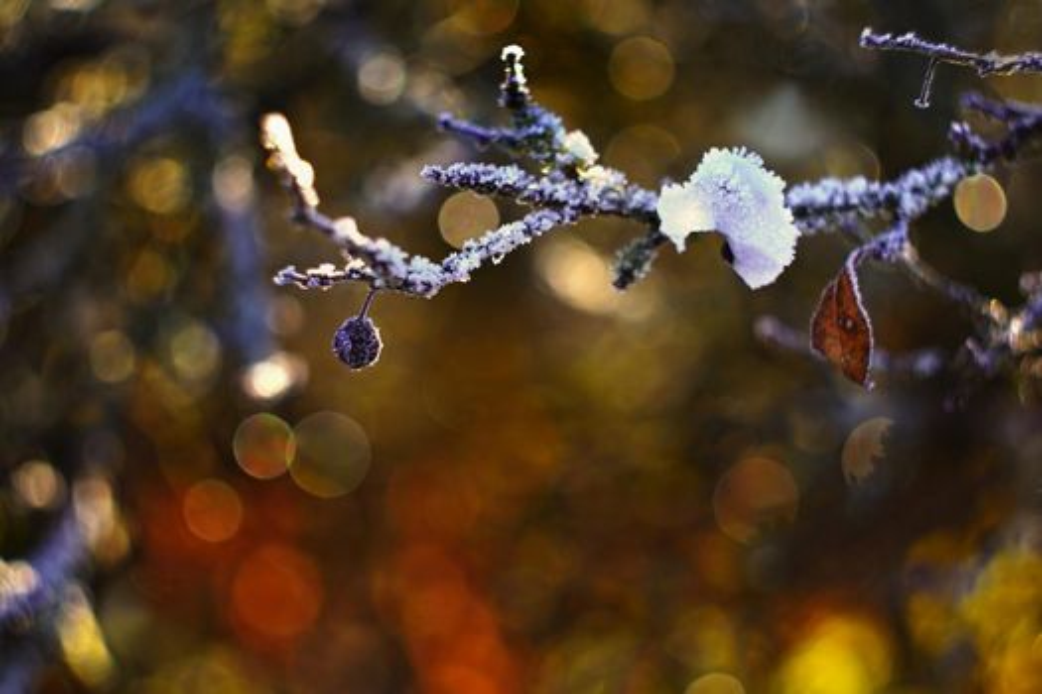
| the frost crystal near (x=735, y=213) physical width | 20mm |
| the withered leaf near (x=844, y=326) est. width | 11mm |
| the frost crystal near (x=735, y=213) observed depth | 304mm |
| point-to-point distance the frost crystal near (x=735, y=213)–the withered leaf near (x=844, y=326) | 30mm |
